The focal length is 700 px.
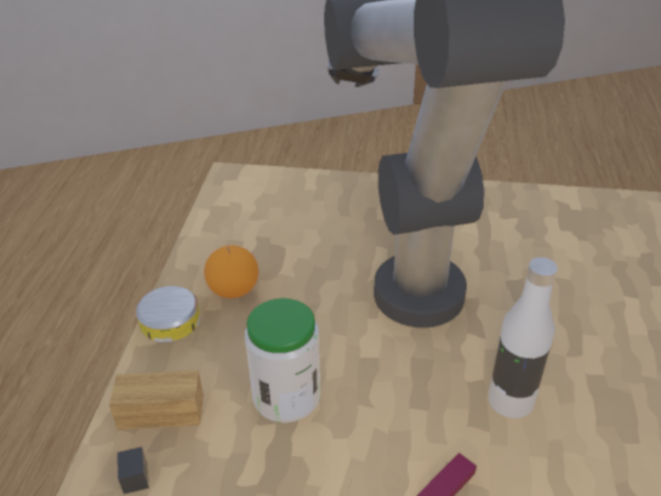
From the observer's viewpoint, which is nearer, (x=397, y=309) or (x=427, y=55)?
(x=427, y=55)

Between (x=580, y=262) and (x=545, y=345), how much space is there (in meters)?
0.358

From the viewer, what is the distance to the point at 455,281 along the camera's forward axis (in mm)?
1027

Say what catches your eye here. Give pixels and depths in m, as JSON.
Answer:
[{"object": "can", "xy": [167, 314], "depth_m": 0.984}, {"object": "bottle", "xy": [524, 345], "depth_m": 0.796}, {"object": "block", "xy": [157, 399], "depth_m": 0.854}]

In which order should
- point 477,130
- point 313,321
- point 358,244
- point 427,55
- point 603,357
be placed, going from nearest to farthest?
point 427,55
point 477,130
point 313,321
point 603,357
point 358,244

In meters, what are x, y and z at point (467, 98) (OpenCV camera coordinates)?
(0.140, -0.152, 0.709)

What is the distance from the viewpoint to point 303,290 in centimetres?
106.8

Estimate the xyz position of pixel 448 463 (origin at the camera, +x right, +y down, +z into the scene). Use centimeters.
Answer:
(13.8, 25.2, 81.4)

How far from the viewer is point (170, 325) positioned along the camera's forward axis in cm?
97.1

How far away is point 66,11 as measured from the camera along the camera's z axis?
2676 millimetres

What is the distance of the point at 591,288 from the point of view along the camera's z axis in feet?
3.487

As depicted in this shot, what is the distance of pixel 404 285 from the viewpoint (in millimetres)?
1000

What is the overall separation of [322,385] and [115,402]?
0.841 ft

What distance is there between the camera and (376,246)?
1.146 metres

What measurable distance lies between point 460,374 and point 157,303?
43.3cm

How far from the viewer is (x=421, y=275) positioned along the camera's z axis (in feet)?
3.194

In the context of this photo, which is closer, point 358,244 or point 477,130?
point 477,130

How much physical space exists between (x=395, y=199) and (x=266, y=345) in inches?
9.70
